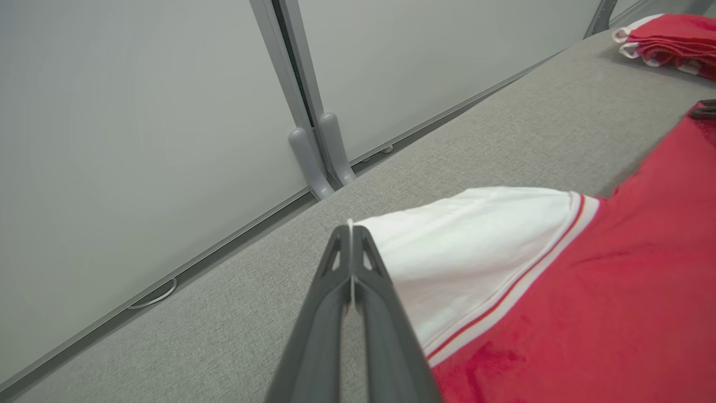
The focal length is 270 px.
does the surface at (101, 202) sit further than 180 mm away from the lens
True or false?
true
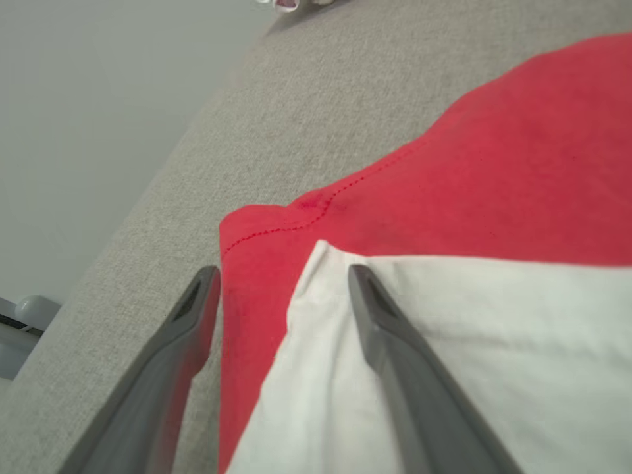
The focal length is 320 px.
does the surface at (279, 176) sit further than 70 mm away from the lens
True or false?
true
